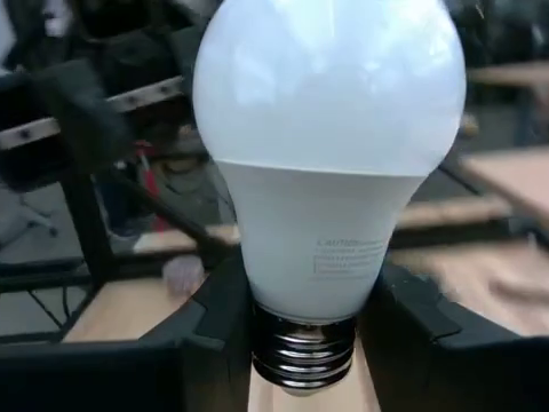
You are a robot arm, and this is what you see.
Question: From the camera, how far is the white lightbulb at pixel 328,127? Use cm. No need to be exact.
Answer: 6 centimetres

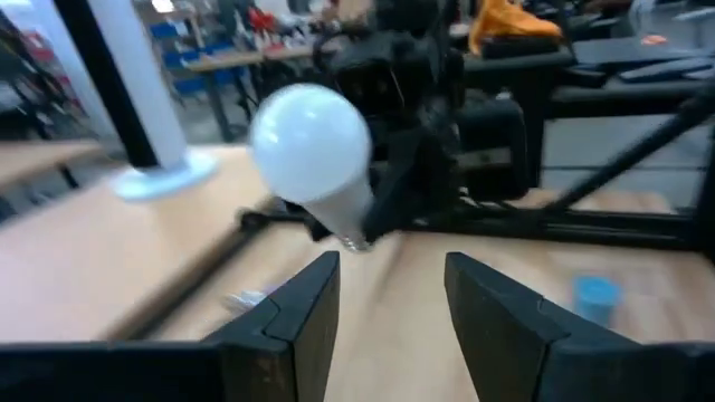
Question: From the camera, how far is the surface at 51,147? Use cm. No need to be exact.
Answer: 162 centimetres

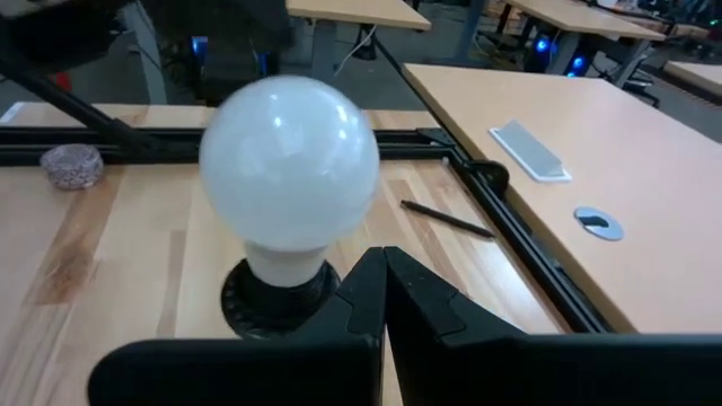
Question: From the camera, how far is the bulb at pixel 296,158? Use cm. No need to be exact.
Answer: 10 centimetres

